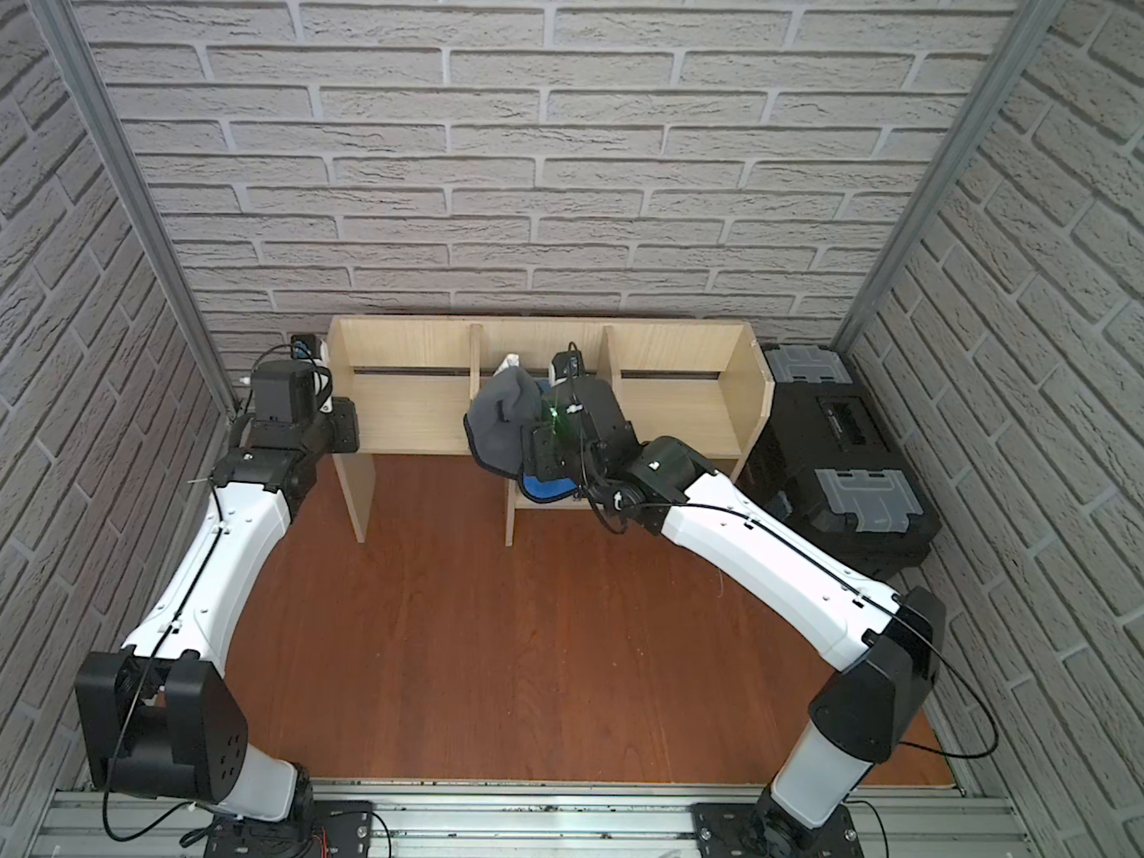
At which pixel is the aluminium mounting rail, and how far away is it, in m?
(100, 835), 0.404 m
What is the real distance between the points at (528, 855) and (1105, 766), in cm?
65.1
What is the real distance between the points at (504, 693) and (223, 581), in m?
0.512
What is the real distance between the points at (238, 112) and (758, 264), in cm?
84.1
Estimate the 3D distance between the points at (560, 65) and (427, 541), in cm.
72.5
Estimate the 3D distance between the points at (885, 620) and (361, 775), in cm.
65.8
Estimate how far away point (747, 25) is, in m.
0.762
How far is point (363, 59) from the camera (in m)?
0.787
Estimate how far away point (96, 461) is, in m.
0.847
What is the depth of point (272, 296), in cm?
107.5
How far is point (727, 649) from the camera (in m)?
0.920
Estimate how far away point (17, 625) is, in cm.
70.9
